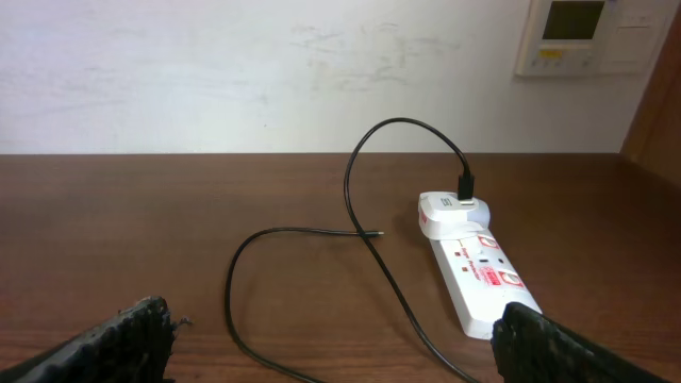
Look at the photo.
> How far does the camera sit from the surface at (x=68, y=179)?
approx. 21.2 inches
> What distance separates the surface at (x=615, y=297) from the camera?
approx. 13.1 inches
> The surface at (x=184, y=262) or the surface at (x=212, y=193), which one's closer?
the surface at (x=184, y=262)
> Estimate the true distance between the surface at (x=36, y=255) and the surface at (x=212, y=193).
approx. 8.1 inches
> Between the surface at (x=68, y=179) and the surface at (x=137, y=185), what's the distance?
approx. 4.8 inches
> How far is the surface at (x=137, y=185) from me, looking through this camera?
approx. 20.4 inches
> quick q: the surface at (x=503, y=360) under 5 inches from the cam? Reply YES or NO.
YES
